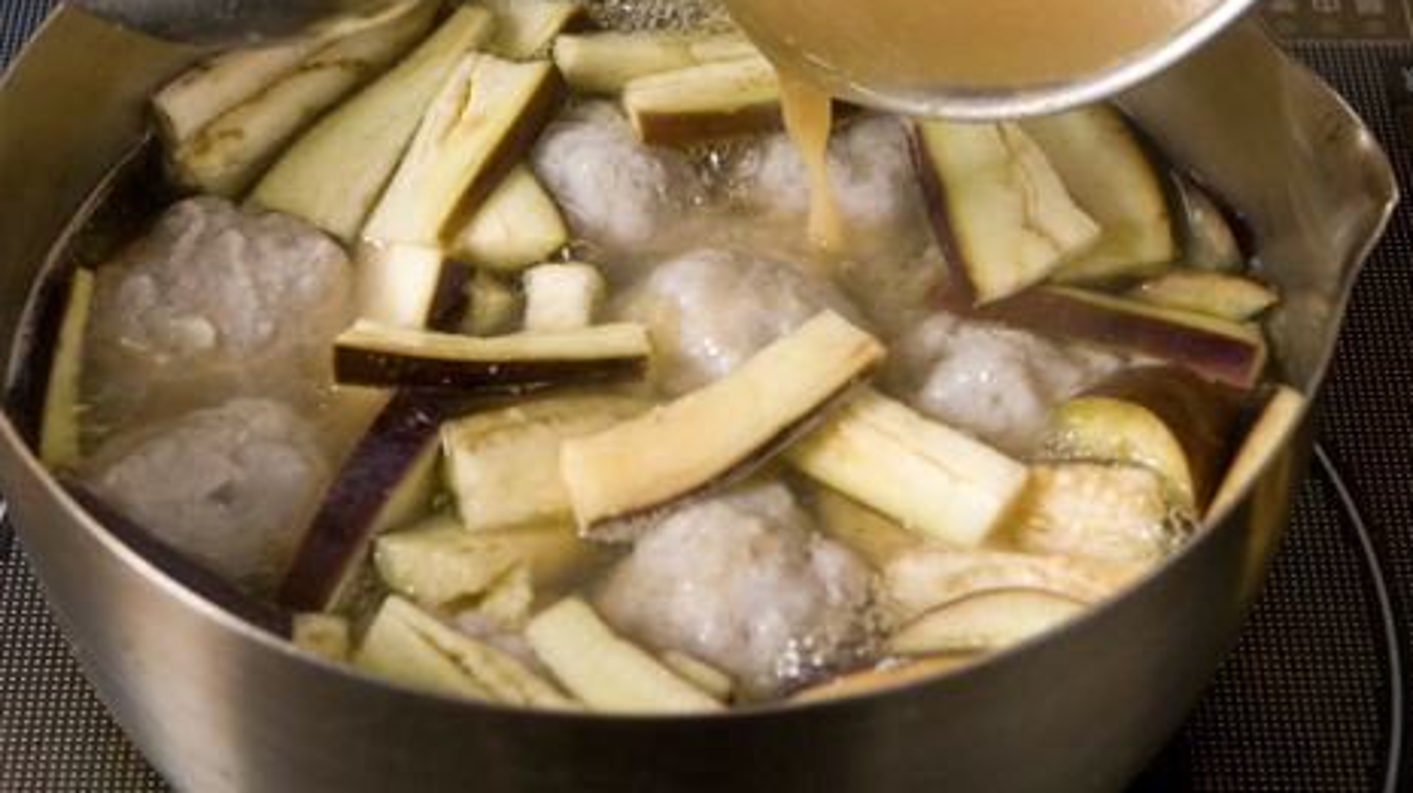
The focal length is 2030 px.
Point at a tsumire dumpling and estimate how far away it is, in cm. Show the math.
Position in the image: (742, 587)
Edges: (615, 572), (867, 606)
Size in the image = √((867 - 615)² + (606 - 572)²) = 254 px
Actual size ≈ 3.9 cm
Depth = focal length · actual size / size in the image = 2030 · 3.9 / 254 = 31.2 cm
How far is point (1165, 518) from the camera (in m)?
0.324
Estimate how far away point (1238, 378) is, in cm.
34.7
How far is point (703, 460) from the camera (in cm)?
32.2
